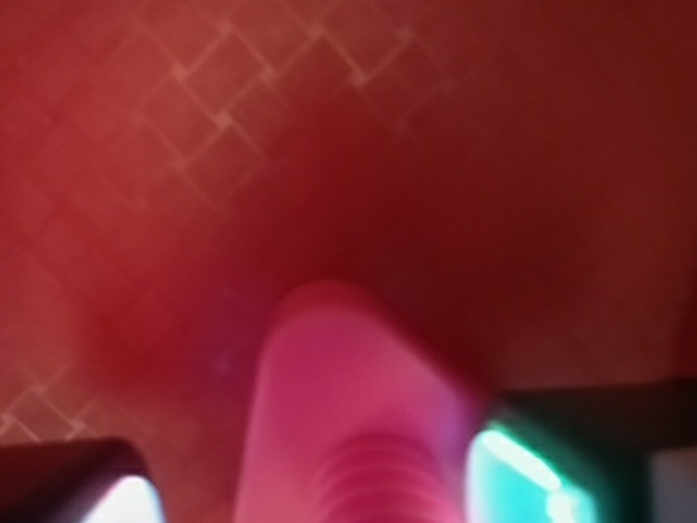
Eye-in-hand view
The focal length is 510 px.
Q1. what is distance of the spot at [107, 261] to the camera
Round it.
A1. 3 in, roughly.

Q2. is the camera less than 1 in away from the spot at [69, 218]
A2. No.

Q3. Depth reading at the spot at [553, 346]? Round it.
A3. The spot at [553, 346] sits about 3 in away.

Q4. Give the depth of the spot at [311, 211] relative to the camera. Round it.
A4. Its depth is about 3 in.

